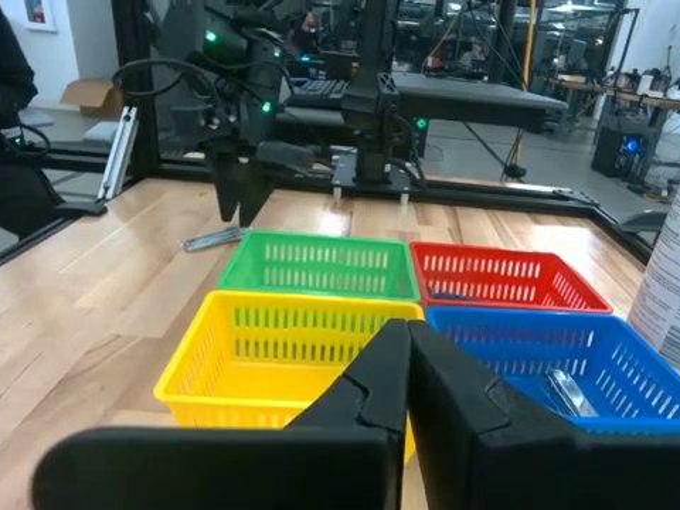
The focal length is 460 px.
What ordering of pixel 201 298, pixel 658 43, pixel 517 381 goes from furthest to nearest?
pixel 658 43
pixel 201 298
pixel 517 381

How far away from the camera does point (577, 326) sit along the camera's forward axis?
33.5 centimetres

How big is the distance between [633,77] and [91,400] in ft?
17.12

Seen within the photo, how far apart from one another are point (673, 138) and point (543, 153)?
1.25 m

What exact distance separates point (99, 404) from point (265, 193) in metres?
0.29

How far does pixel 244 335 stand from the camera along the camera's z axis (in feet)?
1.12

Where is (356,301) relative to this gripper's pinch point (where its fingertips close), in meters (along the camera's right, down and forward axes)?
(-0.005, 0.014, 0.227)

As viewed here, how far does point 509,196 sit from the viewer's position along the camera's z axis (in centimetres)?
76.3

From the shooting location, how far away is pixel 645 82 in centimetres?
423.5

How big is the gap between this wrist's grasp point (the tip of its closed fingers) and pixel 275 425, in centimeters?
16.2

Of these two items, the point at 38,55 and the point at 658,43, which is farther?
the point at 38,55

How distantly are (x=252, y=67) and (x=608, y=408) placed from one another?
453 millimetres

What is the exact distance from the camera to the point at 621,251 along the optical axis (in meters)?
0.61

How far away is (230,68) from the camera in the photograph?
472 mm

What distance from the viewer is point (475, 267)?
1.450ft

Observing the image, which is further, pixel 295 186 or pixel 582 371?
pixel 295 186

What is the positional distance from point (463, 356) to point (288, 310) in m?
0.26

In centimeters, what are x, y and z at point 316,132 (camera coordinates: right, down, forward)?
(-5.1, -27.7, 104.4)

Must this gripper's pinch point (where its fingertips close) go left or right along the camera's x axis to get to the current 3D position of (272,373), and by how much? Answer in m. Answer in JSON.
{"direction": "left", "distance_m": 0.066}

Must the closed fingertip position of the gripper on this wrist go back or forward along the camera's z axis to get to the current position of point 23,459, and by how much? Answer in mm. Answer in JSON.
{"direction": "forward", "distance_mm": 160}

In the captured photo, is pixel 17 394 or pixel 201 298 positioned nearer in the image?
pixel 17 394

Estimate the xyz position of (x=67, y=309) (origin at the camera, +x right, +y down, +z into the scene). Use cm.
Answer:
(-23.2, 4.7, 40.6)

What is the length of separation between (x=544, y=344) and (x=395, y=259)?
153 mm

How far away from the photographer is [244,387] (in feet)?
1.07

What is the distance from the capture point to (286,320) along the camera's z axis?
0.34 m

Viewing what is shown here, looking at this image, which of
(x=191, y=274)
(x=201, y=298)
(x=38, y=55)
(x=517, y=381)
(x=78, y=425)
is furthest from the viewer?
(x=38, y=55)

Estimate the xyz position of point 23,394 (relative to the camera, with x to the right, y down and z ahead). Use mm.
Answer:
(-207, 92, 313)
